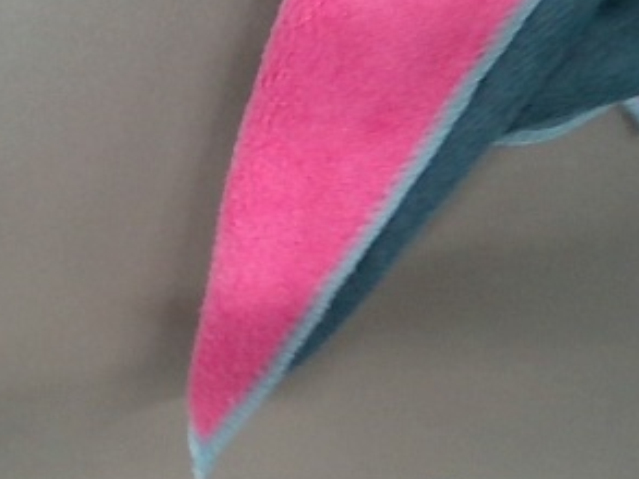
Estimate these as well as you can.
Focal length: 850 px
how far away is pixel (x=533, y=42) from the camera in this shot
Report lengths in cm. Reply in plain English. Somewhere near 22.9 cm.
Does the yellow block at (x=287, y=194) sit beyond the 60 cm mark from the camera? I'd need a view that shows the yellow block, and this one doesn't.
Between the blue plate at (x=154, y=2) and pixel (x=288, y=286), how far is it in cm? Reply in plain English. I can't answer that: there isn't a blue plate in the photo.
Depth of pixel (x=537, y=258) from the viewer in cm? Reply in plain English. Approximately 28.1 cm.
Point to the towel, then give the depth in cm. (x=443, y=38), 23.3 cm
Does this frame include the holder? No
